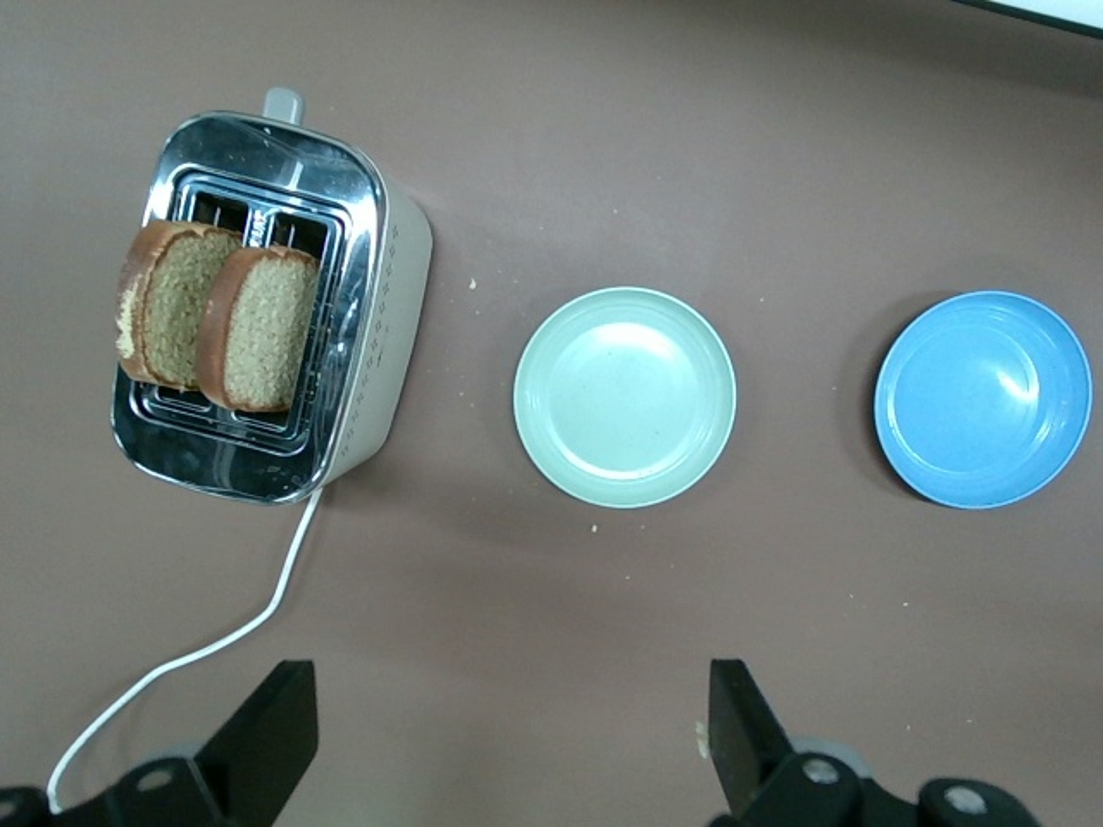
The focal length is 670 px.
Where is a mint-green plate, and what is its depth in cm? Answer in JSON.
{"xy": [626, 378], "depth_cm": 61.1}
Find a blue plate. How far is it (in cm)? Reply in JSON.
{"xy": [983, 404], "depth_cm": 61.0}
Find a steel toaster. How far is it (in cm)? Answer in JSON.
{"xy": [266, 180], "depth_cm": 42.0}
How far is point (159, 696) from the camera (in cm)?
65.5
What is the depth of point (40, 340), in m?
0.614
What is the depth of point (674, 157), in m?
0.596
